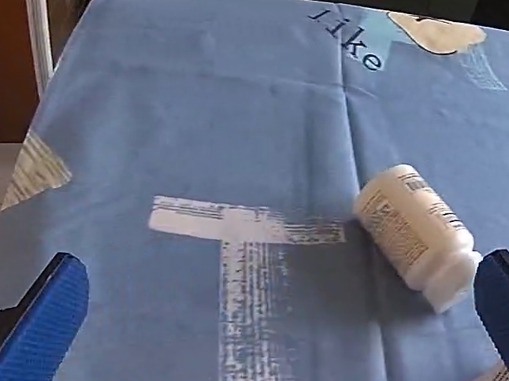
* **nearest to cam (the blue cloth seen at (x=207, y=97)|the white plastic bottle seen at (x=408, y=221)):** The white plastic bottle.
* **the white plastic bottle seen at (x=408, y=221) width:** 1.7 inches.
* **range the white plastic bottle seen at (x=408, y=221) to the blue cloth seen at (x=207, y=97):** 7.4 inches.
